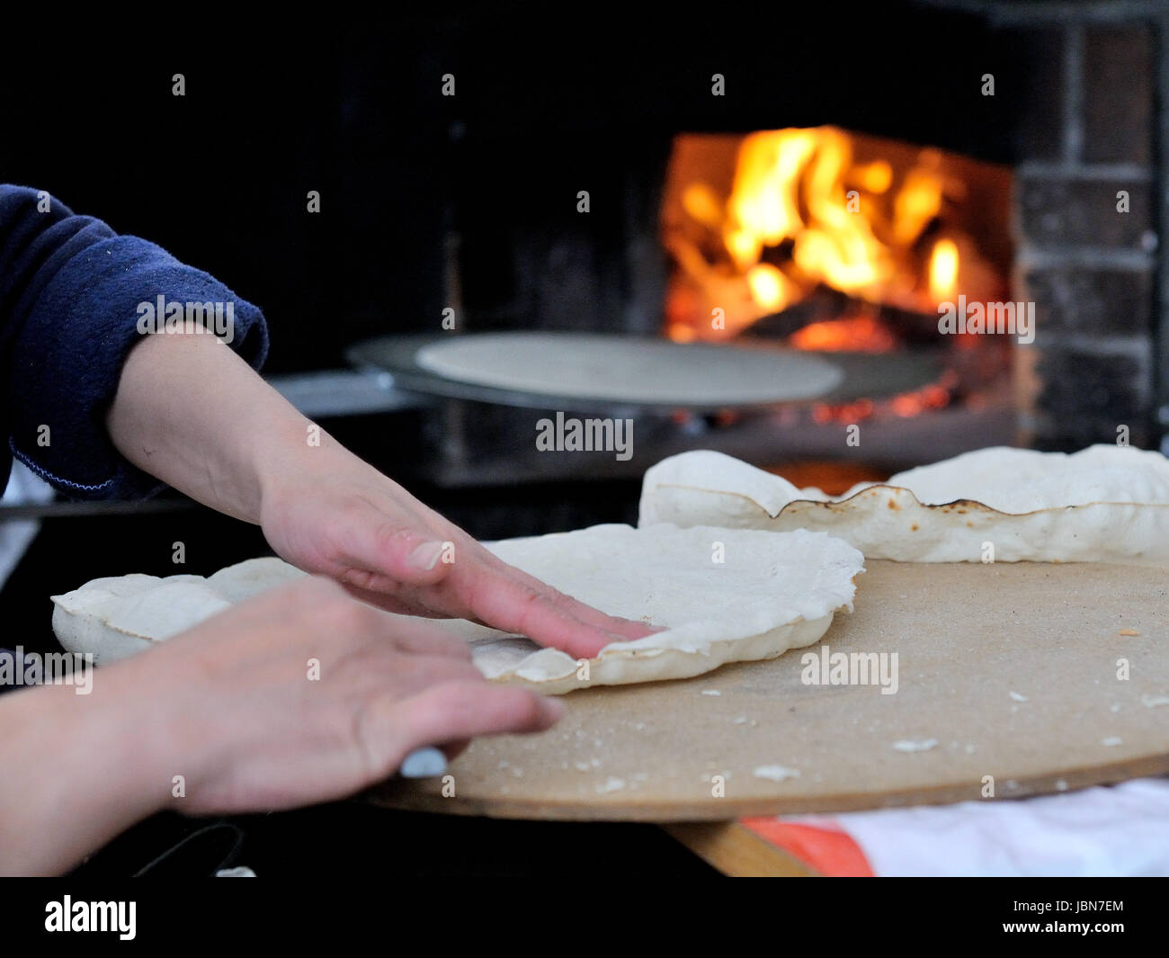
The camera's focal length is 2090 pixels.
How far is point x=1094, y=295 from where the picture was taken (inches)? 73.4in.
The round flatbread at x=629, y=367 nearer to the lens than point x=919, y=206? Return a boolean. True
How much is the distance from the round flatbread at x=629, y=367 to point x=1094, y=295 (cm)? 54.8cm.
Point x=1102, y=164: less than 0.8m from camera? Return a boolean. False
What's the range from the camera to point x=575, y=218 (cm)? 196.5cm.
